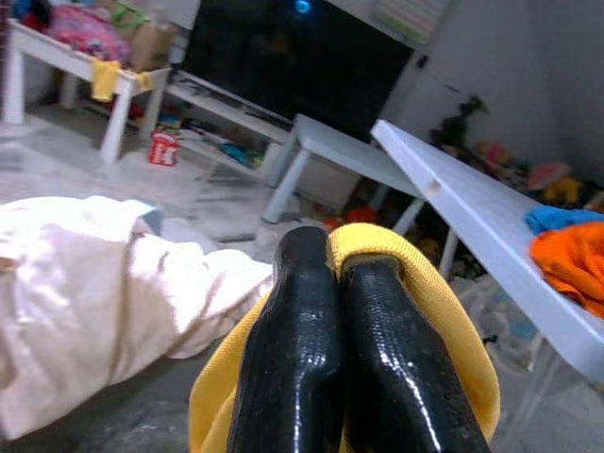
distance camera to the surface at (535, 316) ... 47.9 cm
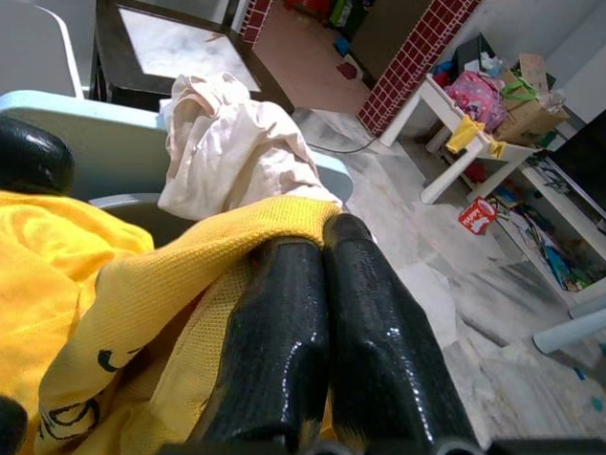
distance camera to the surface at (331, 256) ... 7.8 cm
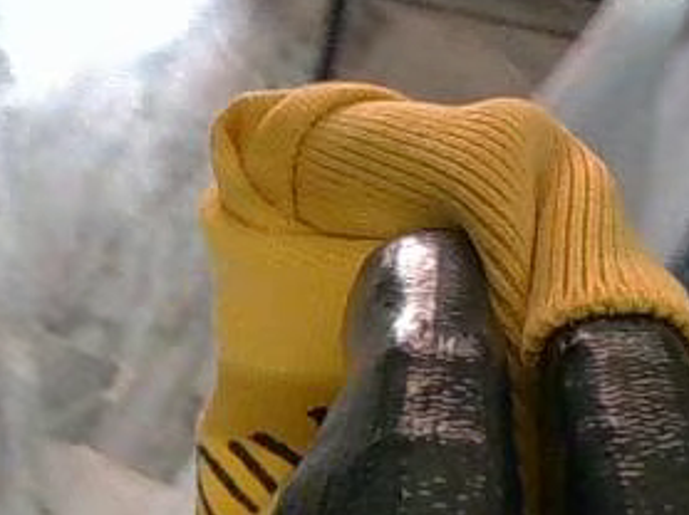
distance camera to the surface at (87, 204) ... 112.2 cm
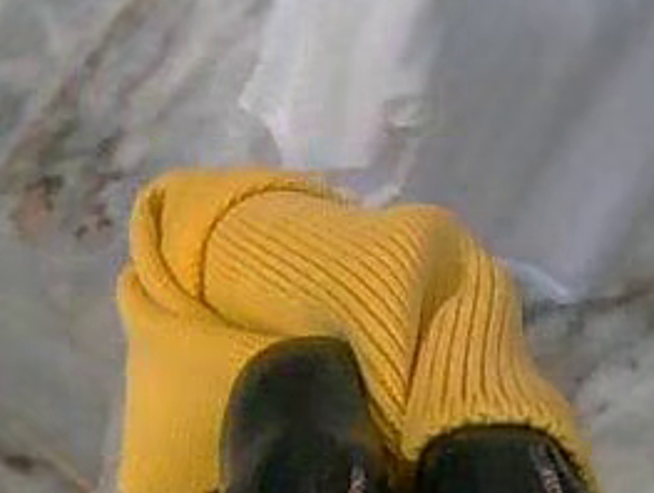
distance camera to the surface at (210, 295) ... 11.5 cm
